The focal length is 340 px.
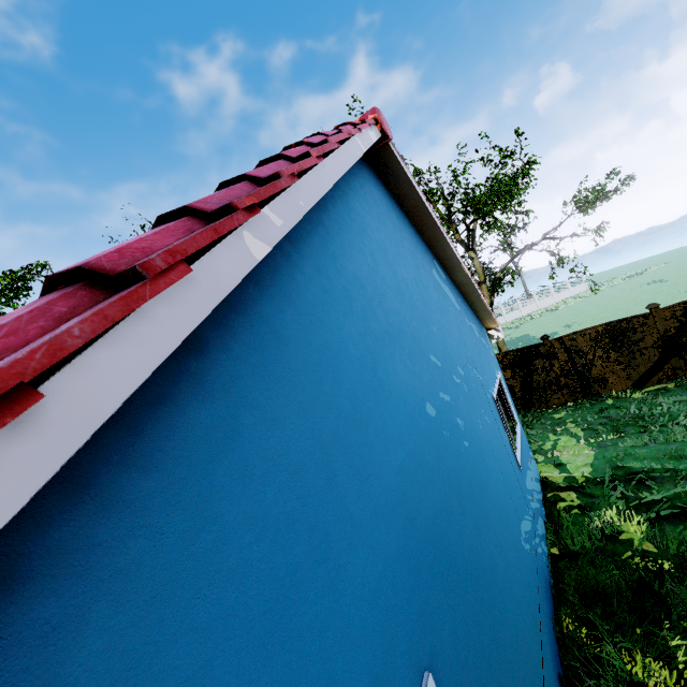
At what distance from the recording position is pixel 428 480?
2.67 meters

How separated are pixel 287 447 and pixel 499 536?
348 cm

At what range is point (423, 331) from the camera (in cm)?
384

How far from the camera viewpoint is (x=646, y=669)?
3.94 meters

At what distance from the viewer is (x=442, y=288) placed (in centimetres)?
555

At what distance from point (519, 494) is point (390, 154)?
534 cm

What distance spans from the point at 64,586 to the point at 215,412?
58cm

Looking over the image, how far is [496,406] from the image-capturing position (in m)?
6.22

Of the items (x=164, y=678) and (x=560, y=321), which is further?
(x=560, y=321)

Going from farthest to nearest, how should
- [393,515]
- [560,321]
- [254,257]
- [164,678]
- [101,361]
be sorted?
[560,321], [393,515], [254,257], [164,678], [101,361]

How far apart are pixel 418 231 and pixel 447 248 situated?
74 centimetres

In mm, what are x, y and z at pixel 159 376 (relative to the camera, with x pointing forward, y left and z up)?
(1121, 601, -107)

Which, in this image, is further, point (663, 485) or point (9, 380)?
point (663, 485)

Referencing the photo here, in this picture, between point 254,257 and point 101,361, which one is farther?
point 254,257

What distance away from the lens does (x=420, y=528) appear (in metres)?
2.30

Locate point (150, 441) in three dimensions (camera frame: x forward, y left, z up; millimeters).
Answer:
(1034, 580, -296)

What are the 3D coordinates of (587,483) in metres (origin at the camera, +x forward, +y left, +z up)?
(7.57, -5.38, -3.09)

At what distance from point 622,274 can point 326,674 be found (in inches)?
2962

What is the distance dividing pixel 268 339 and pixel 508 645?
11.3 feet

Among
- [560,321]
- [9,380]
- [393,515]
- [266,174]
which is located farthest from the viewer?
[560,321]

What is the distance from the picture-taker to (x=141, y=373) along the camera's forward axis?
0.77 meters

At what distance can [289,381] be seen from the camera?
165cm

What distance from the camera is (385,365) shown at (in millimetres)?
2676
